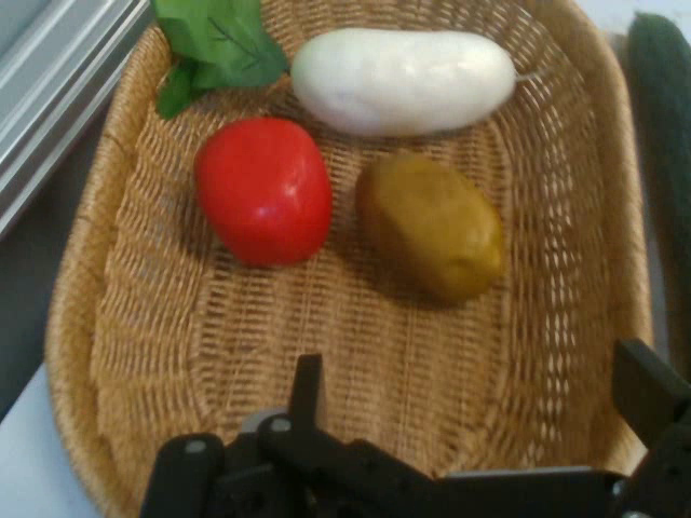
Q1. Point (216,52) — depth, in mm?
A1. 371

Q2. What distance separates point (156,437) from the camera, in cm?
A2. 30.7

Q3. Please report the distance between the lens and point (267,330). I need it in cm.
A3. 34.9

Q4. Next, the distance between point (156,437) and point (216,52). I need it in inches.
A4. 8.3

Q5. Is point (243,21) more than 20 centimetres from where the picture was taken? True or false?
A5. true

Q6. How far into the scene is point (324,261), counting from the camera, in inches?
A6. 14.4

